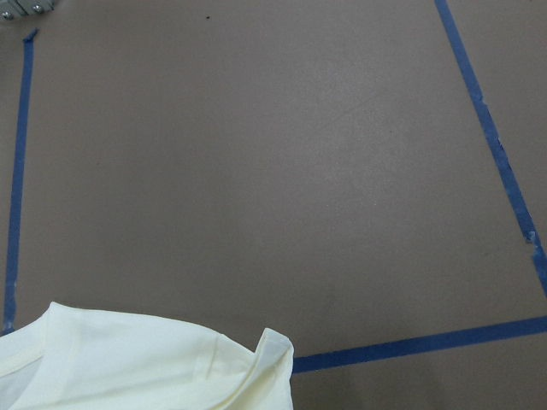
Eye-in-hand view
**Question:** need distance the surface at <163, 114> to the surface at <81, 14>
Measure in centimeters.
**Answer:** Just about 16.2 centimeters.

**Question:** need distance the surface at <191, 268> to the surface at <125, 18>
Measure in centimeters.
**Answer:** Just about 27.0 centimeters.

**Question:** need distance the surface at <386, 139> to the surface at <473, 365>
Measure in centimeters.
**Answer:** Just about 17.4 centimeters.

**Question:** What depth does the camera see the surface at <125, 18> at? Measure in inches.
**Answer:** About 15.7 inches from the camera.

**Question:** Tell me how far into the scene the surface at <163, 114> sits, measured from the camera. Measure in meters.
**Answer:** Around 0.355 meters.

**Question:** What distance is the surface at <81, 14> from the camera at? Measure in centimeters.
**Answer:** Roughly 40.8 centimeters.

